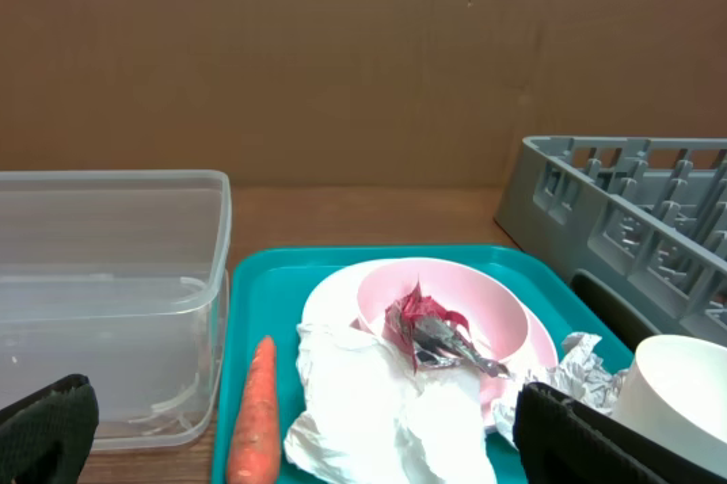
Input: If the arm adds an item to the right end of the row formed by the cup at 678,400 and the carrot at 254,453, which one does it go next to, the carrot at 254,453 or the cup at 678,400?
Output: the cup
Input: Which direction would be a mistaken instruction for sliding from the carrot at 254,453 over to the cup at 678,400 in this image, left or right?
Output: left
